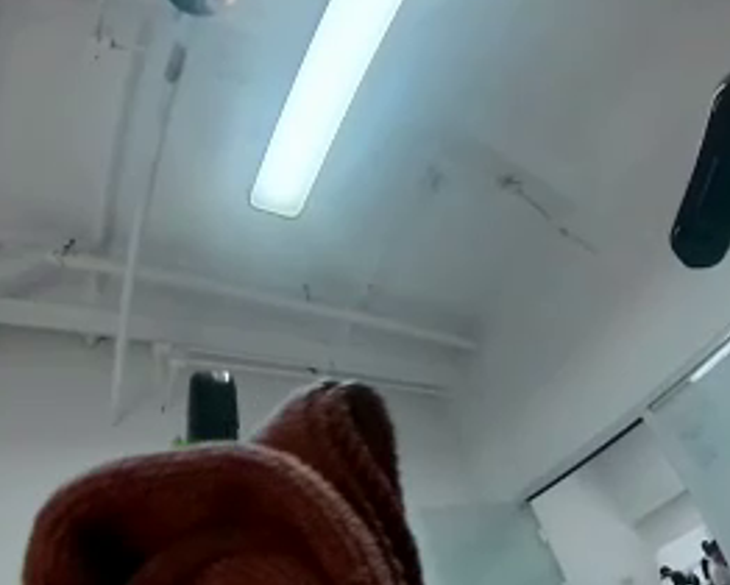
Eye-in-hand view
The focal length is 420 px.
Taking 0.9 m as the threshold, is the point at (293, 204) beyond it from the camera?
Yes

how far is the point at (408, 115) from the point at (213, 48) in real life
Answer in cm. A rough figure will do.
About 90 cm.

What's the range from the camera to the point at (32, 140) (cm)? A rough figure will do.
Estimated at 156 cm.

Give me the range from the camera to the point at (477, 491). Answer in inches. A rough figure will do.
Estimated at 96 in.

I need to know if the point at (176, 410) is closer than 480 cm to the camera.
Yes

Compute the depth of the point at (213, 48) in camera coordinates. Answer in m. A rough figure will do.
Somewhere near 1.65 m.

